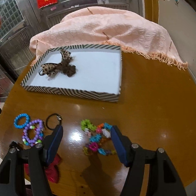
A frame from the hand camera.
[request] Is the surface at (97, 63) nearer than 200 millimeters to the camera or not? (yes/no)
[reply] no
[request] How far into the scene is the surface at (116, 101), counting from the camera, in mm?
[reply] 229 millimeters
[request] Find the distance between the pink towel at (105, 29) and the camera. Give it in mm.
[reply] 350 millimeters
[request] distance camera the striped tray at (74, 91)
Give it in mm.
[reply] 220 millimeters
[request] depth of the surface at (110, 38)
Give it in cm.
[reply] 38.7 centimeters
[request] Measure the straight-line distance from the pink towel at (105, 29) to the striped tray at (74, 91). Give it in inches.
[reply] 13.4 inches
